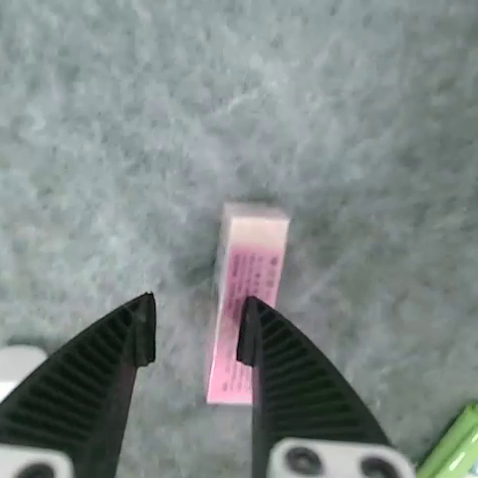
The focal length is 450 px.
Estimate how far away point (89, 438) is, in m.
0.083
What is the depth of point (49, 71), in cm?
11.5
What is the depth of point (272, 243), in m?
0.123
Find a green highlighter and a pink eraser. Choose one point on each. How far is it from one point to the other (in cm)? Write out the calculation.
Green highlighter: pixel (474, 430), depth ≈ 15.5 cm
Pink eraser: pixel (252, 243), depth ≈ 12.3 cm
Gap across the image ≈ 10.3 cm
Depth gap = 15.5 - 12.3 = 3.2 cm
Straight-line distance = sqrt(gap across the image^2 + depth gap^2) = sqrt(10.3^2 + 3.2^2) = 10.8 cm
